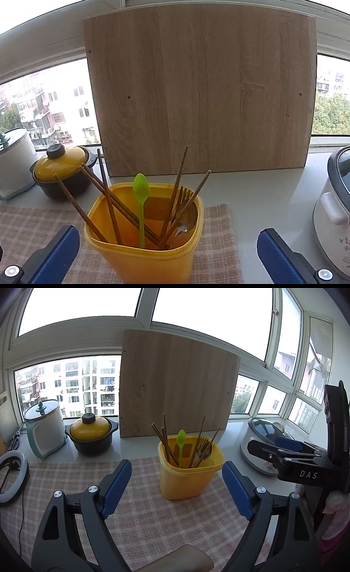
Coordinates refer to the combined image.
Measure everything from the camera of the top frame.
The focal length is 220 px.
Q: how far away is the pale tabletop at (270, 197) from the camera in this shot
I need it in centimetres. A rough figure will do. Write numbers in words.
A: Forty-five centimetres
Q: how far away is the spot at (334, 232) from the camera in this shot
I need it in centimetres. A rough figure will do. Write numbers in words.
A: Twenty-five centimetres
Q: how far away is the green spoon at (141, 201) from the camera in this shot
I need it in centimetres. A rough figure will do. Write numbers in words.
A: Twenty-nine centimetres
